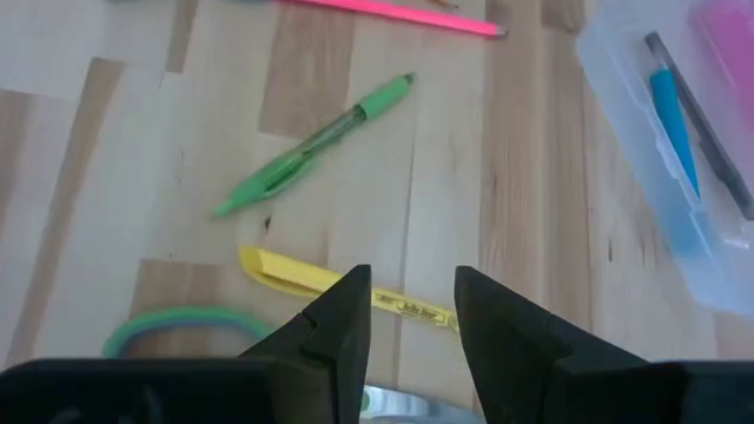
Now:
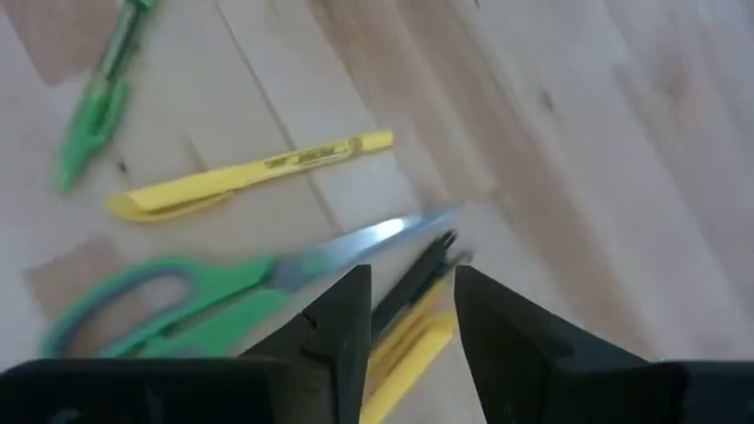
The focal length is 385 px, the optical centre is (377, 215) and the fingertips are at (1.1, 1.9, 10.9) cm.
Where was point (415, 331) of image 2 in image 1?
out of view
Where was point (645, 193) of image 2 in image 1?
out of view
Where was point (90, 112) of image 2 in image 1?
[275, 172]
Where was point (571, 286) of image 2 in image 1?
out of view
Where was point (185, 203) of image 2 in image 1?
[293, 284]
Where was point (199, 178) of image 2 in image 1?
[315, 270]
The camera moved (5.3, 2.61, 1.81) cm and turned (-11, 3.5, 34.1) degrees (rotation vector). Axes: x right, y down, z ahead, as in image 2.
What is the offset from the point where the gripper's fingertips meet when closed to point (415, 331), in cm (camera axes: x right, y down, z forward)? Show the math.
Same point in image 1: out of view, so can't triangulate
Depth by eye ≈ 19.0 cm
Right of the camera = (x − centre x) × depth / focal length = (415 − 377) × 19.0 / 385 = 1.9 cm
Down from the camera = (y − centre y) × depth / focal length = (331 − 215) × 19.0 / 385 = 5.7 cm
Offset = (right, down, depth) − fingertips = (1.9, 5.7, 19.0) − (1.1, 1.9, 10.9) = (0.8, 3.8, 8.1) cm
Would closing now pinch that exact spot? no
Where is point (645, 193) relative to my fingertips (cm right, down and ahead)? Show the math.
Same point in image 1: out of view, so can't triangulate
Depth by eye ≈ 23.5 cm
Right of the camera = (x − centre x) × depth / focal length = (645 − 377) × 23.5 / 385 = 16.4 cm
Down from the camera = (y − centre y) × depth / focal length = (193 − 215) × 23.5 / 385 = -1.3 cm
Offset = (right, down, depth) − fingertips = (16.4, -1.3, 23.5) − (1.1, 1.9, 10.9) = (15.3, -3.2, 12.6) cm
Would closing now pinch that exact spot? no
